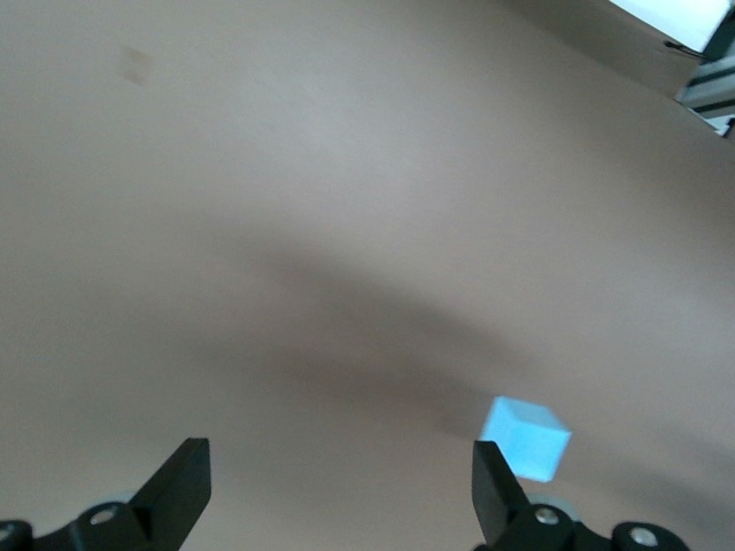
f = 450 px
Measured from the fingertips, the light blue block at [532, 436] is 14.4 inches away.
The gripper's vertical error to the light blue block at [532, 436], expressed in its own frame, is 5.0 inches down.
